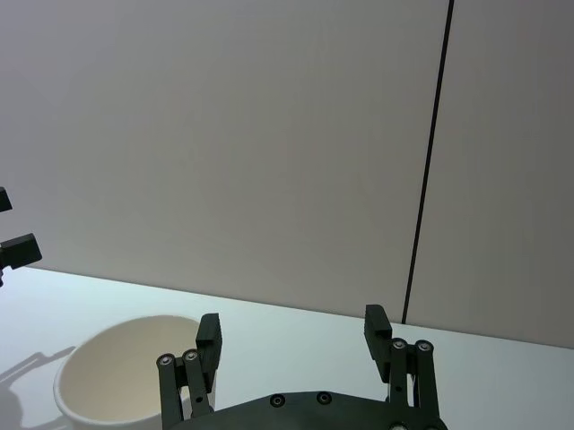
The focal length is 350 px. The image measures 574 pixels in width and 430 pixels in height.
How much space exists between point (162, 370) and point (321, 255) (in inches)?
11.91

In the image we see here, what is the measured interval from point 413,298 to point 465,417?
12.7 cm

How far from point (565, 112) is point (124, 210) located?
487mm

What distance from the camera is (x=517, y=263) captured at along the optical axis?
1.177 feet

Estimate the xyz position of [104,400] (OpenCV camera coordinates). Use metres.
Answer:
(-0.114, 0.118, 0.221)

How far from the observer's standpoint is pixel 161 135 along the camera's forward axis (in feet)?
1.348

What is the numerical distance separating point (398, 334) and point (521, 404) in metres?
0.127

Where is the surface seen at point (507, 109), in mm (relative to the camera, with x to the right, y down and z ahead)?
(197, -94, 310)

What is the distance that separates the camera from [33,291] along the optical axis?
469 millimetres

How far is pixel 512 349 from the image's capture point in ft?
1.268

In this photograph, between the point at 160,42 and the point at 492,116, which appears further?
the point at 160,42

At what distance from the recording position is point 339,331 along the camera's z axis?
0.414 m

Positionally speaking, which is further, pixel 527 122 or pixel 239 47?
pixel 239 47

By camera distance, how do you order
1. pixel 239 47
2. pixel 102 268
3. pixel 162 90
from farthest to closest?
pixel 102 268 → pixel 162 90 → pixel 239 47

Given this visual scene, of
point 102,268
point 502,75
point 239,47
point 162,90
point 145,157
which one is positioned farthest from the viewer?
point 102,268

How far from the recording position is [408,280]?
40.0 cm

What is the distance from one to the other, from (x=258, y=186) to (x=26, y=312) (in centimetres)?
32.7

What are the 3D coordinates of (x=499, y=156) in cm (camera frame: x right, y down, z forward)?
(19.9, -5.5, 32.6)

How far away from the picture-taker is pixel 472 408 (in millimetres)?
321

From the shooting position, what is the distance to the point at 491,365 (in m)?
0.369

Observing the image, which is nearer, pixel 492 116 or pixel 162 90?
pixel 492 116

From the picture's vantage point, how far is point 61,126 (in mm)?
440

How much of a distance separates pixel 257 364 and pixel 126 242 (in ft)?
0.818
